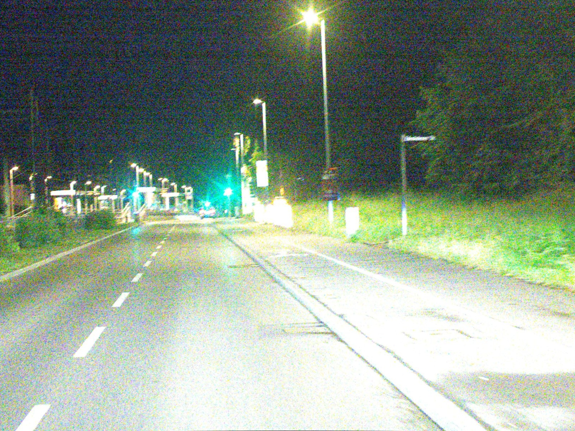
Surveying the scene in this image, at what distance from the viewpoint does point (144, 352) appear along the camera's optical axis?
13357 millimetres

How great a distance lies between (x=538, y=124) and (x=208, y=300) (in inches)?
832

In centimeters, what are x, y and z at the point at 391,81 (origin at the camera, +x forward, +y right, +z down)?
(7348, 620, -794)

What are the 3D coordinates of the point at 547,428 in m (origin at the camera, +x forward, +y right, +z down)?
(7.70, 1.63, 1.32)

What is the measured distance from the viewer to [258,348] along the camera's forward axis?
44.2 feet

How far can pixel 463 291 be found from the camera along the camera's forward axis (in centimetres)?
1867

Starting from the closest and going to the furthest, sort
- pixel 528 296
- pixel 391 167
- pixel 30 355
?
1. pixel 30 355
2. pixel 528 296
3. pixel 391 167

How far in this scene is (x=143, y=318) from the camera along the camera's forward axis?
17484 millimetres

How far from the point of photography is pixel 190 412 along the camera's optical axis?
935cm

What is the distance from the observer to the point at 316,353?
12.8m

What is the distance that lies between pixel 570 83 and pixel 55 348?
1156 inches

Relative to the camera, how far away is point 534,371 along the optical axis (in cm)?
1019

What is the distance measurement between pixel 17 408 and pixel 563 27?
30.4 metres

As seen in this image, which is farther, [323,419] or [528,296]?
[528,296]

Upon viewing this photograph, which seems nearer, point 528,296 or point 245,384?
point 245,384

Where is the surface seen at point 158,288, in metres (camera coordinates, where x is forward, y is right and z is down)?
(23.58, -2.47, 1.40)

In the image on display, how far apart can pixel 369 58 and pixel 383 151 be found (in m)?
5.53

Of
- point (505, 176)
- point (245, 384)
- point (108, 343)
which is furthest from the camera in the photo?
point (505, 176)

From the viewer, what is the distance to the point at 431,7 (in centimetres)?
7283

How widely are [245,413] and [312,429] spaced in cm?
73

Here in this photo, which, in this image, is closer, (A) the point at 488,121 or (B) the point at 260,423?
(B) the point at 260,423

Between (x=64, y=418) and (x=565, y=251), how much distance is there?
41.2 feet

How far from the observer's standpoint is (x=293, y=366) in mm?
11727
